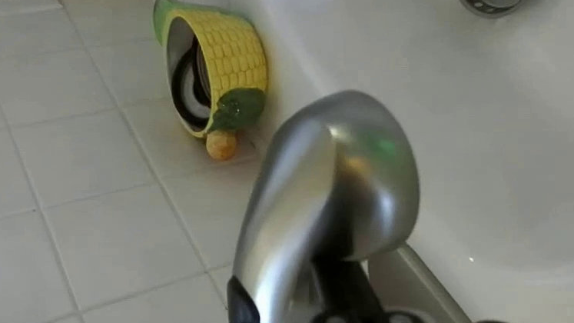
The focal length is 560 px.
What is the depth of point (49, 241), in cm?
48.2
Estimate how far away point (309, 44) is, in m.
0.499
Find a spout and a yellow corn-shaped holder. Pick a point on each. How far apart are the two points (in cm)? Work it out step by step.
Spout: pixel (366, 154), depth ≈ 14.4 cm
Yellow corn-shaped holder: pixel (235, 62), depth ≈ 50.6 cm
Difference across the image ≈ 13.4 cm
Depth difference = 50.6 - 14.4 = 36.2 cm
Total distance = √(difference across the image² + depth difference²) = √(13.4² + 36.2²) = 38.6 cm
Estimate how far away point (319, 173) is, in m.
0.147
